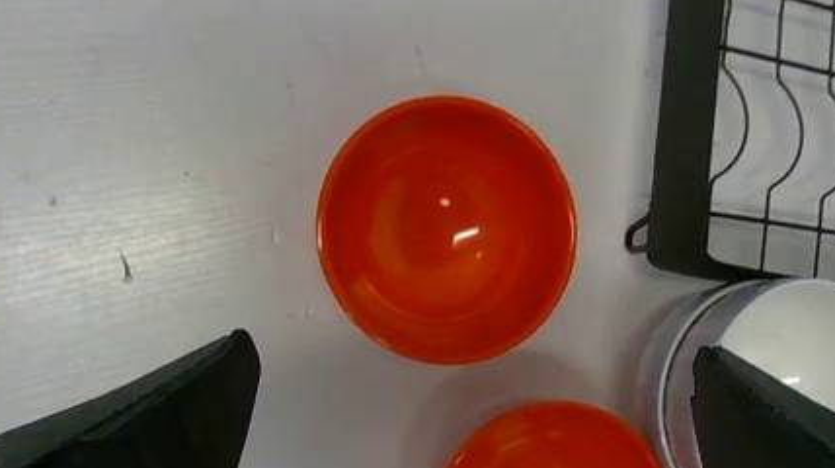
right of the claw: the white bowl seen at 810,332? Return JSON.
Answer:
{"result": true}
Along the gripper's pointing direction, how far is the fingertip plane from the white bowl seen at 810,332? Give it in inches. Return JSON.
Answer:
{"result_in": 4.8}
